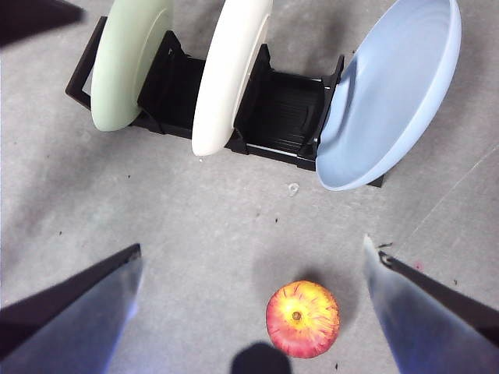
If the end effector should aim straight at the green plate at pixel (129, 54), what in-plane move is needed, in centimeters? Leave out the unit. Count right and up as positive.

[-12.5, +6.7]

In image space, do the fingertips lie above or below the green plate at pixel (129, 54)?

below

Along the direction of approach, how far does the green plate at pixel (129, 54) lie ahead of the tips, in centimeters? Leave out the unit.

25.9

